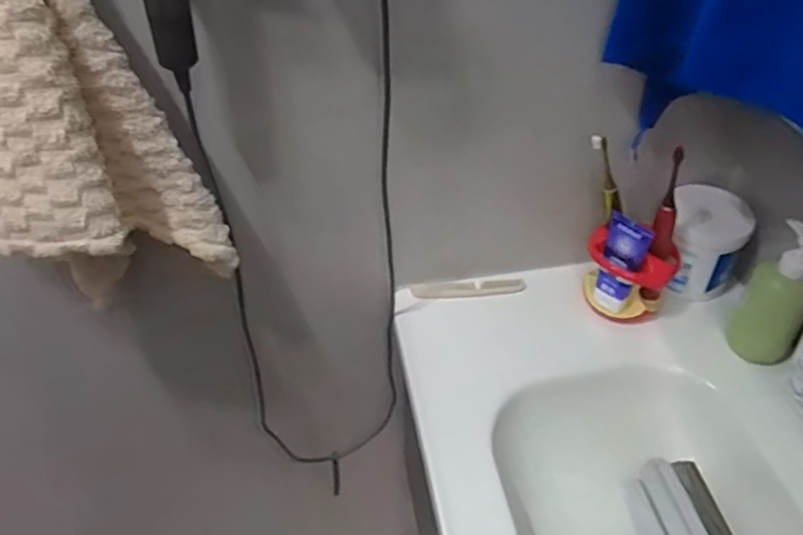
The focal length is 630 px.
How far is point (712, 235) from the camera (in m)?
0.82
